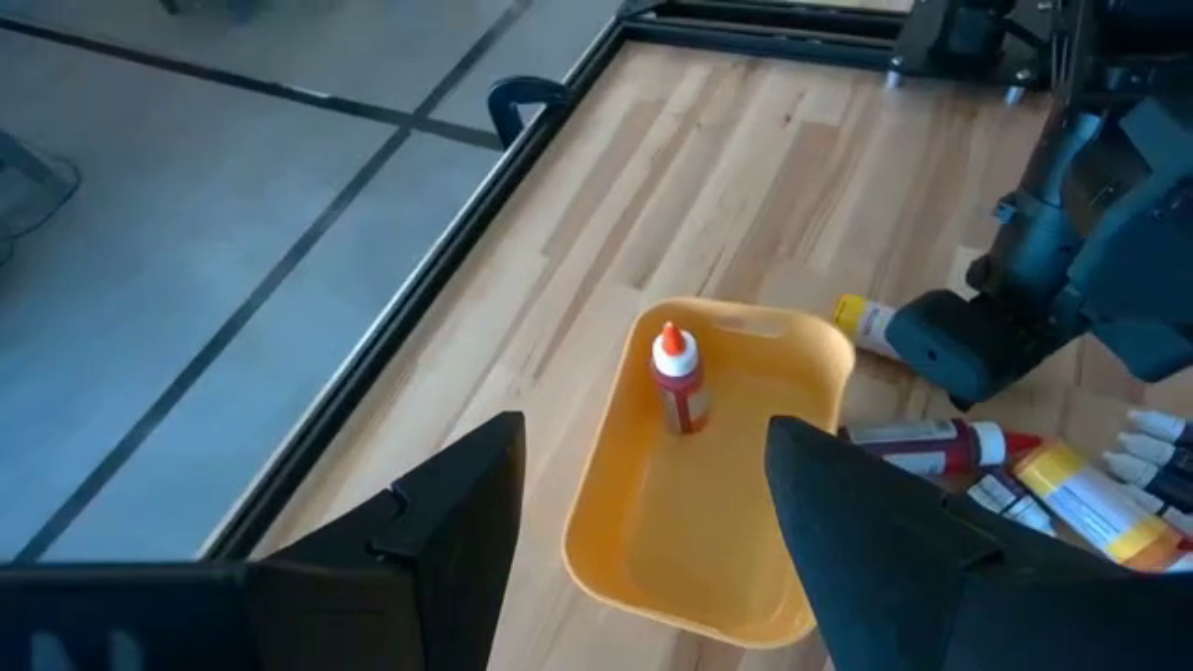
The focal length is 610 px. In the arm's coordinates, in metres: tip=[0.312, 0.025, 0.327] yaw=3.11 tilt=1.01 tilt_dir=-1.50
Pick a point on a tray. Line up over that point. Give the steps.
Tray: at (746, 560)
Going straight down, the gripper lands: below the picture
Error right in the picture ~ 0.037 m
Error up in the picture ~ 0.076 m
Picture right, in the arm's axes = (cos(yaw), sin(yaw)) = (cos(3.11), sin(3.11)) = (-1.000, 0.032)
Picture up, in the arm's axes = (-sin(yaw), cos(yaw)) = (-0.032, -1.000)
Move = error right * picture right + error up * picture up = 0.037 * (-1.000, 0.032) + 0.076 * (-0.032, -1.000) = (-0.039, -0.075) m
Goal = tip + move = (0.312, 0.025) + (-0.039, -0.075) = (0.273, -0.050) m
Length of the move = sqrt((-0.039)**2 + (-0.075)**2) = 0.085 m
Lined up to begin with (within 0.02 m)? 0.085 >= 0.02, so no
